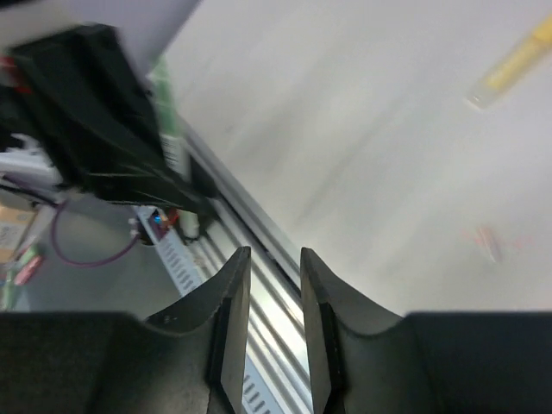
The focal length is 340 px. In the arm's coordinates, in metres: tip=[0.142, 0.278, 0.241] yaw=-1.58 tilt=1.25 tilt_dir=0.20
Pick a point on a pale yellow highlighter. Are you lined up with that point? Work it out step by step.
Pale yellow highlighter: pixel (536, 45)
Going straight down, the gripper lands at: (394, 291)
Error right in the image ≈ 0.157 m
Error up in the image ≈ 0.219 m
Image right, in the arm's axes = (cos(yaw), sin(yaw)) = (cos(-1.58), sin(-1.58)) = (-0.009, -1.000)
Image up, in the arm's axes = (-sin(yaw), cos(yaw)) = (1.000, -0.009)
Move = error right * image right + error up * image up = 0.157 * (-0.009, -1.000) + 0.219 * (1.000, -0.009) = (0.218, -0.159) m
Goal = tip + move = (0.142, 0.278) + (0.218, -0.159) = (0.360, 0.119) m
Length of the move = sqrt(0.218^2 + (-0.159)^2) = 0.270 m
Lined up (within 0.02 m)? 0.270 >= 0.02, so no
